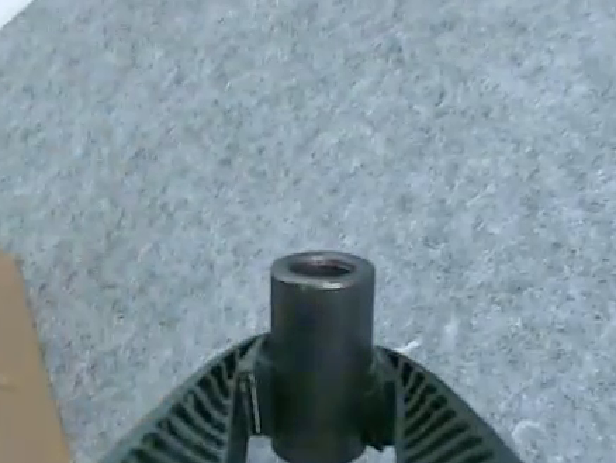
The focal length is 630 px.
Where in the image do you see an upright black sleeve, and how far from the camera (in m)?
(319, 322), 0.103 m

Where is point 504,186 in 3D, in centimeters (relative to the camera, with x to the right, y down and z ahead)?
(7.4, -1.7, 23.6)

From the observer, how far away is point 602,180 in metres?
0.222

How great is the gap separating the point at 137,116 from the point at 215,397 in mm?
248

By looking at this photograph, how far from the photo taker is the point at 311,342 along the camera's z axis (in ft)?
0.343

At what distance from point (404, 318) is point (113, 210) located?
15.2 centimetres

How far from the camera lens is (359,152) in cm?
26.7

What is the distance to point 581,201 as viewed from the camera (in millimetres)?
222

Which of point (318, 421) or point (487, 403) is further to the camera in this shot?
point (487, 403)

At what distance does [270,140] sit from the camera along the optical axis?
28.7 centimetres

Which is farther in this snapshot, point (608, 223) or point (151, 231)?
point (151, 231)

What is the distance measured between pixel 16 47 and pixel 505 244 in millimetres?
320

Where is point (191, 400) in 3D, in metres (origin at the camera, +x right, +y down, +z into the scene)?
(-0.018, 0.027, 0.102)

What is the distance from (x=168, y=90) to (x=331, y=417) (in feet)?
0.826

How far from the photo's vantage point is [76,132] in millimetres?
338

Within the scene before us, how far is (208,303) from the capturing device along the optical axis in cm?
26.3

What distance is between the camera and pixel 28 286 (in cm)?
30.3

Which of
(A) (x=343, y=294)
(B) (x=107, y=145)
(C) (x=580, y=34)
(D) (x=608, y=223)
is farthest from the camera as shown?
(B) (x=107, y=145)
